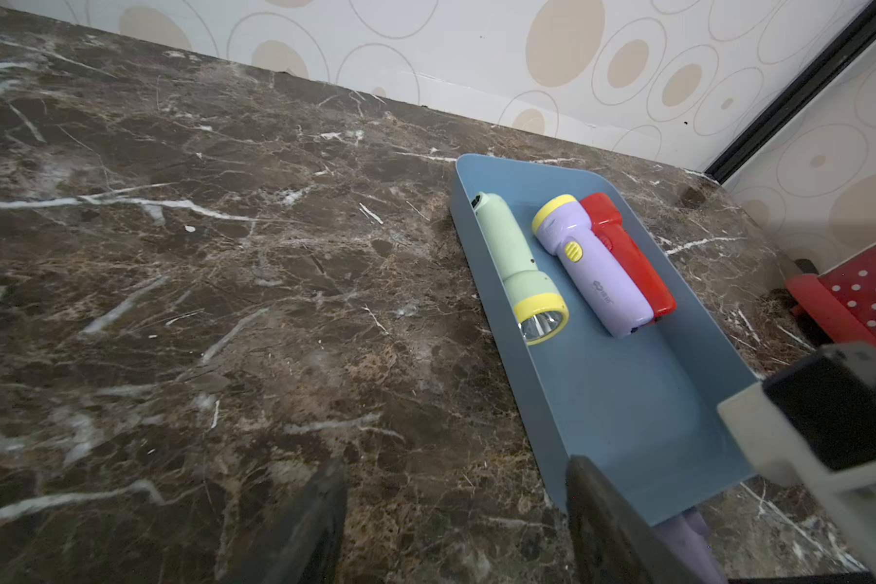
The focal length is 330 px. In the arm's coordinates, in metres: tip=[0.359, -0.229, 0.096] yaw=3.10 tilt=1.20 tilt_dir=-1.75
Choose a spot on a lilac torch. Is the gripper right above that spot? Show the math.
Lilac torch: pixel (561, 226)
Spot straight below the gripper: (398, 521)
Gap right in the picture ≈ 0.112 m
Gap up in the picture ≈ 0.201 m
Picture right, in the arm's axes = (cos(yaw), sin(yaw)) = (cos(3.10), sin(3.10)) = (-0.999, 0.042)
Picture up, in the arm's axes = (-sin(yaw), cos(yaw)) = (-0.042, -0.999)
Move = gap right * picture right + gap up * picture up = 0.112 * (-0.999, 0.042) + 0.201 * (-0.042, -0.999) = (-0.120, -0.196) m
Target = tip + move = (0.359, -0.229) + (-0.120, -0.196) = (0.239, -0.425) m
Distance to move = sqrt((-0.120)^2 + (-0.196)^2) = 0.230 m
Lined up (within 0.02 m)? 0.230 >= 0.02, so no
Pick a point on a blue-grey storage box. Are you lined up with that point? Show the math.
Blue-grey storage box: pixel (616, 400)
Spot straight below the gripper: (398, 521)
Gap right in the picture ≈ 0.150 m
Gap up in the picture ≈ 0.074 m
Picture right, in the arm's axes = (cos(yaw), sin(yaw)) = (cos(3.10), sin(3.10)) = (-0.999, 0.042)
Picture up, in the arm's axes = (-sin(yaw), cos(yaw)) = (-0.042, -0.999)
Move = gap right * picture right + gap up * picture up = 0.150 * (-0.999, 0.042) + 0.074 * (-0.042, -0.999) = (-0.153, -0.068) m
Target = tip + move = (0.359, -0.229) + (-0.153, -0.068) = (0.206, -0.297) m
Distance to move = sqrt((-0.153)^2 + (-0.068)^2) = 0.167 m
Lined up (within 0.02 m)? 0.167 >= 0.02, so no
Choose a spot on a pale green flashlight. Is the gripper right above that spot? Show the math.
Pale green flashlight: pixel (535, 299)
Spot straight below the gripper: (398, 521)
Gap right in the picture ≈ 0.067 m
Gap up in the picture ≈ 0.109 m
Picture right, in the arm's axes = (cos(yaw), sin(yaw)) = (cos(3.10), sin(3.10)) = (-0.999, 0.042)
Picture up, in the arm's axes = (-sin(yaw), cos(yaw)) = (-0.042, -0.999)
Move = gap right * picture right + gap up * picture up = 0.067 * (-0.999, 0.042) + 0.109 * (-0.042, -0.999) = (-0.072, -0.106) m
Target = tip + move = (0.359, -0.229) + (-0.072, -0.106) = (0.287, -0.335) m
Distance to move = sqrt((-0.072)^2 + (-0.106)^2) = 0.128 m
Lined up (within 0.02 m)? 0.128 >= 0.02, so no
